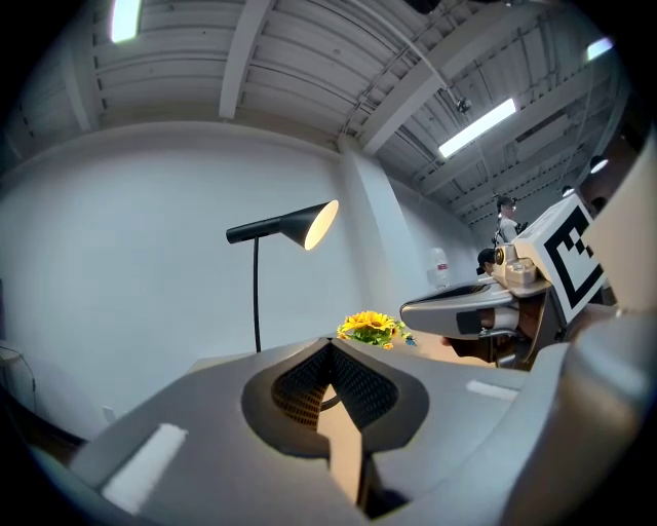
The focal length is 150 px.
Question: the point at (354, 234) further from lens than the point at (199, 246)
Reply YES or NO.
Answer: YES

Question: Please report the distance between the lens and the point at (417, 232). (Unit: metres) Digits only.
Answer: 2.53

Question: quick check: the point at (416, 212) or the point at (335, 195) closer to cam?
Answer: point at (335, 195)

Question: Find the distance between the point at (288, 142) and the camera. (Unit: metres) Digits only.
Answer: 1.58

